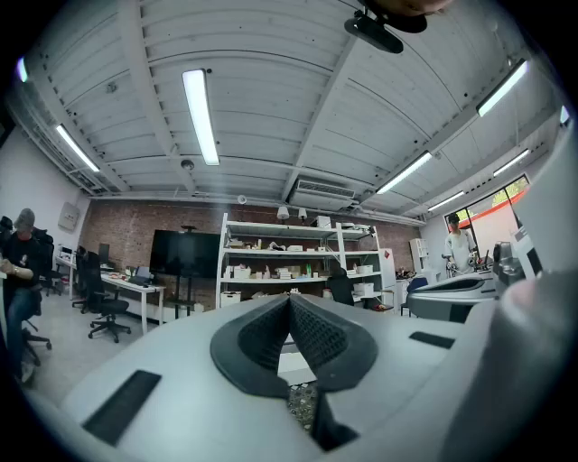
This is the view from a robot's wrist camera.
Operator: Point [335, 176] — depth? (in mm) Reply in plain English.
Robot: The depth of point [335, 176] is 2120 mm.
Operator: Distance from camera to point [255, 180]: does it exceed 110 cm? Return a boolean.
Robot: True
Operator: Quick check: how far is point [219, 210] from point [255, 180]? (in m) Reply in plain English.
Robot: Going straight from point [219, 210] to point [255, 180] covers 0.943 m.
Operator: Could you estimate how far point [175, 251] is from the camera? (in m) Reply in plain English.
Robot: Relative to the camera, point [175, 251] sits at a depth of 1.754 m.
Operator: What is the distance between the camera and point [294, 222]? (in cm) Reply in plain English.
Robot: In camera coordinates, point [294, 222] has a depth of 292.0 cm.
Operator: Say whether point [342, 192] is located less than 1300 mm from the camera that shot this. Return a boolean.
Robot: False
